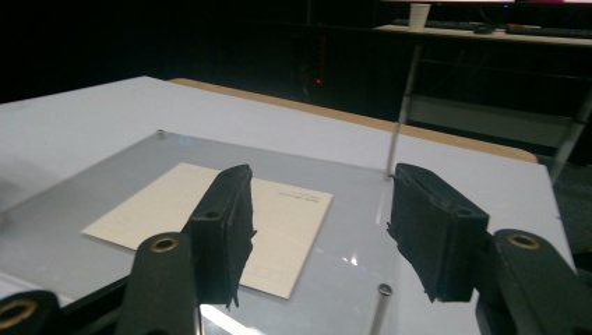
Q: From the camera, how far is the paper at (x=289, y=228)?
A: Approx. 26.6cm.
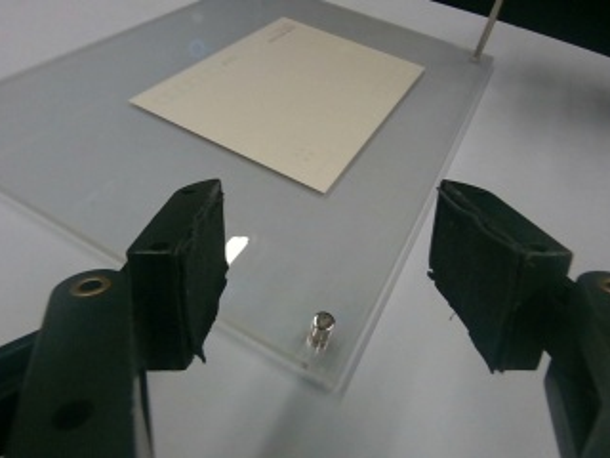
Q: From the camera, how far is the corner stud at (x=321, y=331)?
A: Approx. 15.5cm.
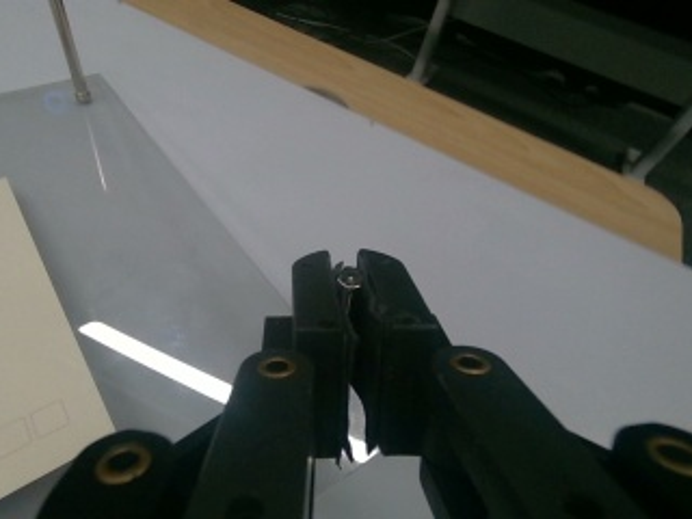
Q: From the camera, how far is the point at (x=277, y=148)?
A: Approx. 25.7cm.
